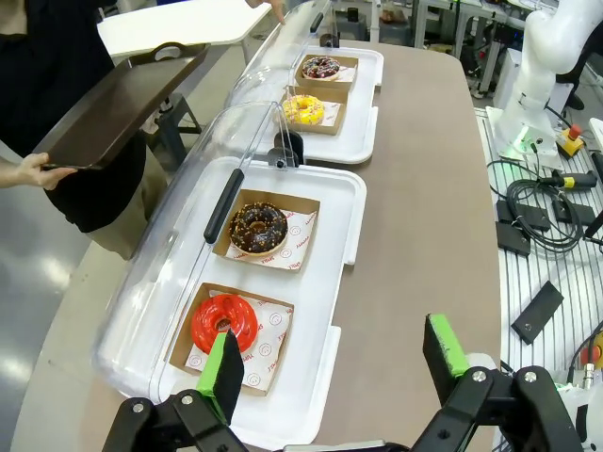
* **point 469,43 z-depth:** 2.377 m.
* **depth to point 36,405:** 1.139 m.
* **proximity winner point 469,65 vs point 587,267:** Point 587,267.
